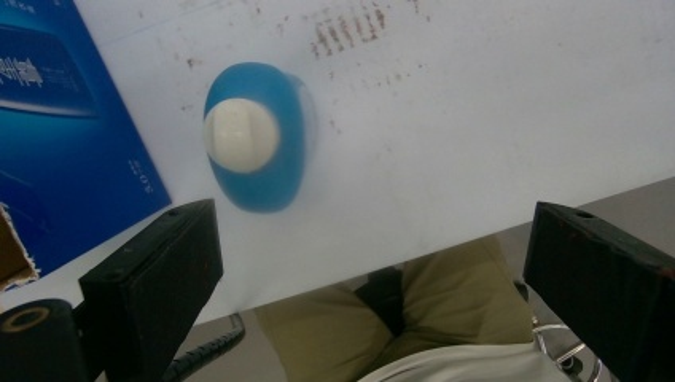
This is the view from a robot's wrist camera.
Q: Tell me how much more distant point 48,132 is than the upright blue bottle at 257,134. In centimeters, please. Number only.
A: 9.0
Q: Tell me how much more distant point 296,19 is than point 551,282. In centimeters, please. Number only.
A: 23.6
Q: Tell me how much more distant point 629,19 is than point 18,121. In centimeters, please. Number only.
A: 10.2
Q: Tell me how much more distant point 626,156 is than point 42,115. In centimeters, please. Number only.
A: 10.7
